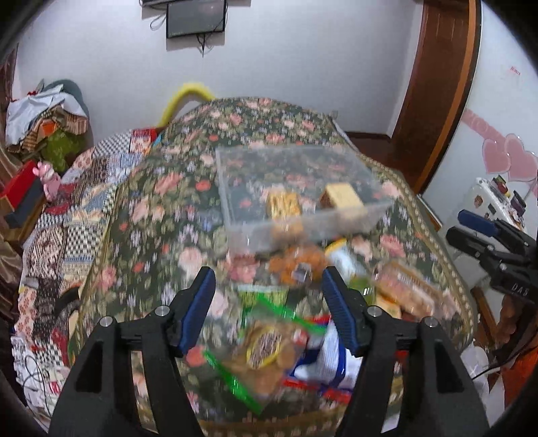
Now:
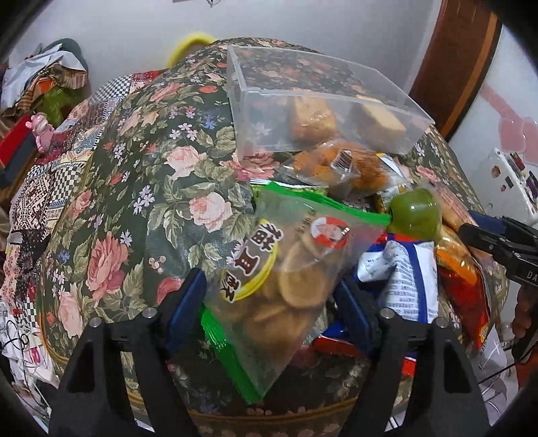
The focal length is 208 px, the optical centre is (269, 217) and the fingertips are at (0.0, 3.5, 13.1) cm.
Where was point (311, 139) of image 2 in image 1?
[283, 241]
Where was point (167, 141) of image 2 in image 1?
[177, 244]
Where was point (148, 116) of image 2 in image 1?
[156, 210]
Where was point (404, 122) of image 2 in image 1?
[366, 207]
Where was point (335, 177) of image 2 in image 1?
[294, 283]
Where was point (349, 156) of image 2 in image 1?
[304, 269]
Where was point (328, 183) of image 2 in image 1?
[289, 286]
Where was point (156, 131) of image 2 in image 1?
[166, 232]
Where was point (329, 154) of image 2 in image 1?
[291, 265]
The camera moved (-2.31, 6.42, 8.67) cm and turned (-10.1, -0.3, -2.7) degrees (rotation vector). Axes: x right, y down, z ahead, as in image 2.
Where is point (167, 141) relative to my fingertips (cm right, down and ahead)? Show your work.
In image 1: (177, 244)
Lens distortion: too large to triangulate
Depth ~ 19.5 cm
Right of the camera ~ -11.0 cm
Down from the camera ~ -8.3 cm
From the fingertips = (right, down, depth) - fingertips = (-11.0, -8.3, 19.5) - (0.0, 3.5, 13.1) = (-11.0, -11.8, 6.4) cm
If I closed now, would that point be between the fingertips? no
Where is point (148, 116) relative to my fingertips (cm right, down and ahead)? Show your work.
In image 1: (156, 210)
Lens distortion: too large to triangulate
Depth ~ 23.0 cm
Right of the camera ~ -17.0 cm
Down from the camera ~ -14.3 cm
From the fingertips = (right, down, depth) - fingertips = (-17.0, -14.3, 23.0) - (0.0, 3.5, 13.1) = (-17.0, -17.8, 9.9) cm
If I closed now, would that point be between the fingertips? no
